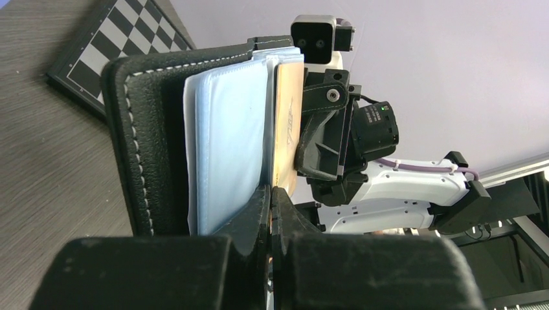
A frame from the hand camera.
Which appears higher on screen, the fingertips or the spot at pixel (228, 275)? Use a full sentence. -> The fingertips are higher in the picture.
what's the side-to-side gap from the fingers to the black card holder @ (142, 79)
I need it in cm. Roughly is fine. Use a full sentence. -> The side offset from the fingertips to the black card holder works out to 3 cm left.
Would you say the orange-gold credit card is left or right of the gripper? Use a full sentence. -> Aligning the TCP with the orange-gold credit card requires a shift to the right.
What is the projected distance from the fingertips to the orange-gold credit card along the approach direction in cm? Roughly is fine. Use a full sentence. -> Projected onto the approach axis, the distance from the fingertips to the orange-gold credit card comes to 5 cm.
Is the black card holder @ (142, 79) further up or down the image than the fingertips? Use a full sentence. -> In the image, the black card holder @ (142, 79) appears further up.
